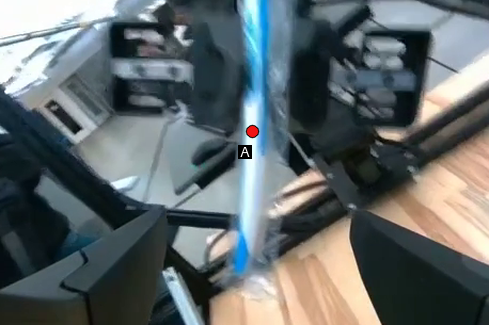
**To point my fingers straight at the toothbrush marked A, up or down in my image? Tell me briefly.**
In the picture, up.

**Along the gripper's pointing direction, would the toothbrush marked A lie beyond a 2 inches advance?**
Nope.

